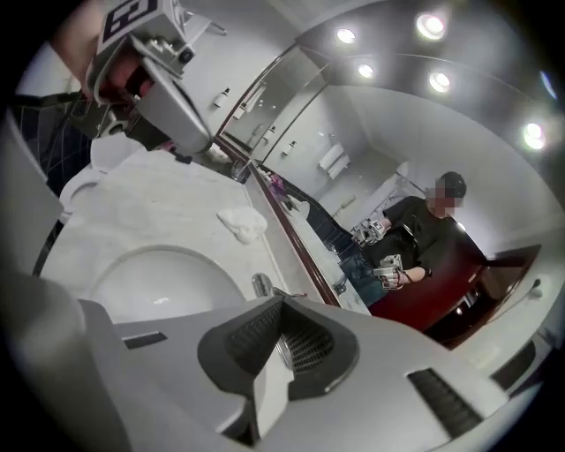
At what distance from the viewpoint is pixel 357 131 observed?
1.31 meters

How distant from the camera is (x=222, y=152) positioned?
0.82 m

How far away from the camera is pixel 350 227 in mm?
1854

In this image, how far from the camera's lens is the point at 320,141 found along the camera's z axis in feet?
4.25

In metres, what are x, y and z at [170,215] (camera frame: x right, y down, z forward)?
(-0.313, -0.036, 0.304)

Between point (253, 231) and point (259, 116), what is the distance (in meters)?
1.62

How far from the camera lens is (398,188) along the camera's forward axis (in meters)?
1.39

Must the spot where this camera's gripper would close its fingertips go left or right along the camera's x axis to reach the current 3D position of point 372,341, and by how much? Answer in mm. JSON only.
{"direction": "right", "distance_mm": 46}

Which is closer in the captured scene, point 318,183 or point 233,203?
point 233,203

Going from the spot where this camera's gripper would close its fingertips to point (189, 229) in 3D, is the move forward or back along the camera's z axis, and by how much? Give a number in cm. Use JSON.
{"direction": "forward", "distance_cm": 21.7}

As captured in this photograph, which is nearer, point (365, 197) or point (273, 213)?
point (273, 213)

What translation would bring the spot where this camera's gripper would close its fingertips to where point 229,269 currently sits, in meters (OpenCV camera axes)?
(-0.136, 0.054, 0.220)

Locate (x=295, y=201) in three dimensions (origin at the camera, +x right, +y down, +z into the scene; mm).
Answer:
(141, -331, 1612)

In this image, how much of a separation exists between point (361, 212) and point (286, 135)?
1357 millimetres

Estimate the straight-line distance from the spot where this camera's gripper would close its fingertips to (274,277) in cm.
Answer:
32.6

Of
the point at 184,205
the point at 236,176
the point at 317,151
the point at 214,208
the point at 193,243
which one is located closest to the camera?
the point at 193,243

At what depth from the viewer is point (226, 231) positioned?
0.42 m

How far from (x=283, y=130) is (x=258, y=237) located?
1.16 meters

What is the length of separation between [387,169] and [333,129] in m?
0.86

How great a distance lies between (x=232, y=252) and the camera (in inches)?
14.83

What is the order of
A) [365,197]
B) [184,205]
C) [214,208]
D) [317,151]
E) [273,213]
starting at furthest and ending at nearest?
1. [365,197]
2. [317,151]
3. [273,213]
4. [214,208]
5. [184,205]

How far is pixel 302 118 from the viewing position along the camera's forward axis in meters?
1.07

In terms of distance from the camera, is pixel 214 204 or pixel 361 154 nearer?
pixel 214 204

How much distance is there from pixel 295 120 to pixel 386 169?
1.28m

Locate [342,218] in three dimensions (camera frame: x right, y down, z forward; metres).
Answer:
(0.796, -0.137, 1.708)

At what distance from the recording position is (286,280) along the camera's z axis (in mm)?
417

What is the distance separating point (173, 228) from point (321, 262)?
69.6 centimetres
